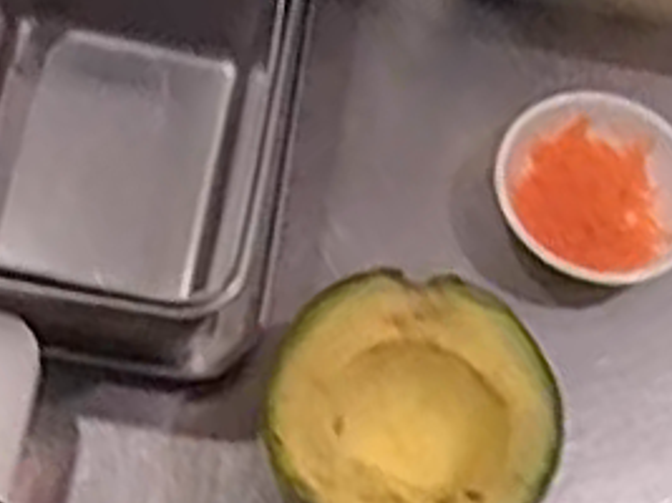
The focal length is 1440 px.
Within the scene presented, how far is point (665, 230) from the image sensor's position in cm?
54.6

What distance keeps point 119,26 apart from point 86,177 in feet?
0.211

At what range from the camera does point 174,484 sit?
0.487m

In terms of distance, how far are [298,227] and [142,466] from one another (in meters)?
0.105

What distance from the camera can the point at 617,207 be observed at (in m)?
0.546

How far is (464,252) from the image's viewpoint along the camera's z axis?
21.13 inches

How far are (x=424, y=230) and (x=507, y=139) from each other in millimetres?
45

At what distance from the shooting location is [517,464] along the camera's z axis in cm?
45.9

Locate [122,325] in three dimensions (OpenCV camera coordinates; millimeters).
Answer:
(-74, 26, 491)

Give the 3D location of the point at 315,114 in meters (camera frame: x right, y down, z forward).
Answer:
(-0.008, -0.053, 0.558)

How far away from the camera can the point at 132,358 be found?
49.2 centimetres

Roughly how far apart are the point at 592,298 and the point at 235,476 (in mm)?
147

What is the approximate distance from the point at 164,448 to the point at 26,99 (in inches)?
5.60

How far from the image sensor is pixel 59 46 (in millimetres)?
534

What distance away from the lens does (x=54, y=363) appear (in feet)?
1.586

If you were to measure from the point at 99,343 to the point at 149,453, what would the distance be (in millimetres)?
42

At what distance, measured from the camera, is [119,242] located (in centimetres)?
50.2

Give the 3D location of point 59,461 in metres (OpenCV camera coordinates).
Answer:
(-0.093, 0.071, 0.477)
